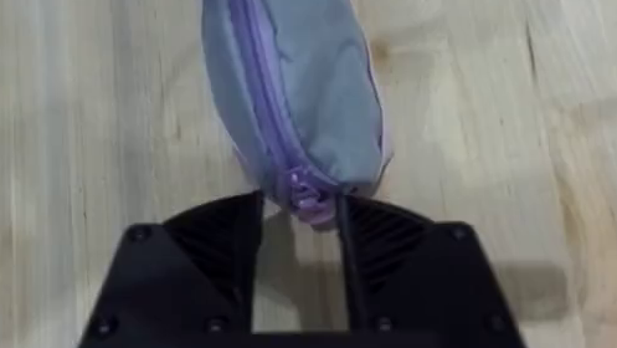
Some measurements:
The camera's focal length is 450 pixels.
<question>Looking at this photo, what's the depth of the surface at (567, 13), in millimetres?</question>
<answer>Estimated at 262 mm.</answer>
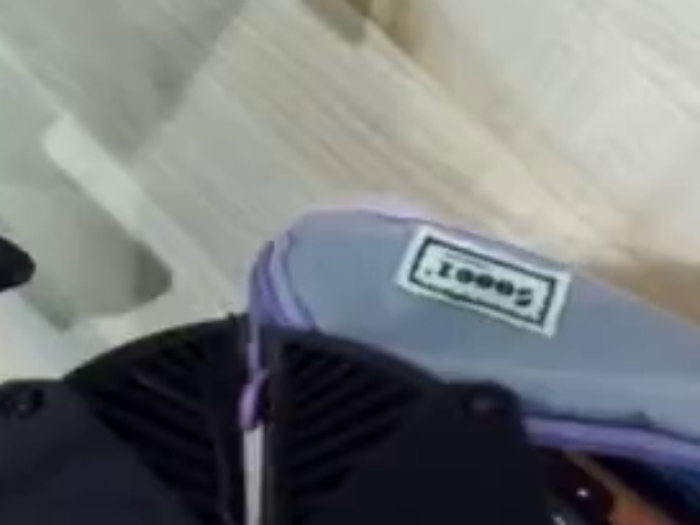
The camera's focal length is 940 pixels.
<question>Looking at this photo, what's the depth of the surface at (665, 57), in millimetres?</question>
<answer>Estimated at 280 mm.</answer>
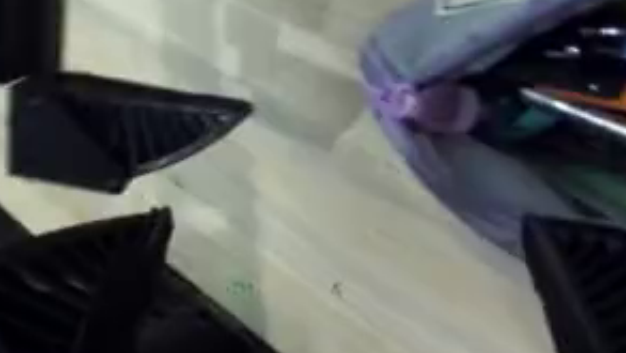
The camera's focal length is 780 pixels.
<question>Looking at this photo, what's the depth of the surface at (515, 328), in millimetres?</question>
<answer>Estimated at 368 mm.</answer>
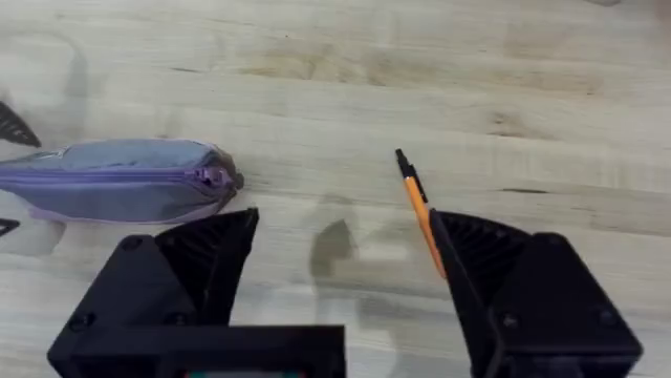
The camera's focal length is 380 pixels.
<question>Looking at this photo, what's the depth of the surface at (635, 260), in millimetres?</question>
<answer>Estimated at 393 mm.</answer>
